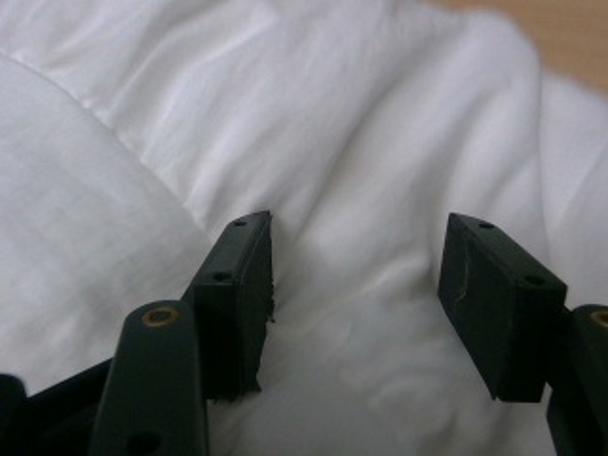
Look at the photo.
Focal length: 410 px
Compute the depth of the spot at pixel (550, 335) in camera coordinates. roughly 7.0 centimeters
Which of these is closer to the viewer: the spot at pixel (274, 399) or the cloth near (342, 114)? the spot at pixel (274, 399)
Looking at this photo, what's the depth of the spot at pixel (135, 221)? roughly 12.8 centimeters
the depth at the spot at pixel (170, 101)? roughly 14.8 centimeters
How far does the camera sit from the spot at pixel (6, 208)? roughly 13.7 centimeters
Could you tell me how far apart the spot at pixel (170, 101) and the cloth near (342, 114) really are? roughly 6.4 centimeters
Quick one: depth of the spot at pixel (369, 124)? roughly 13.1 centimeters
What's the z-distance of the spot at pixel (352, 50) from the camera? roughly 13.8 centimeters
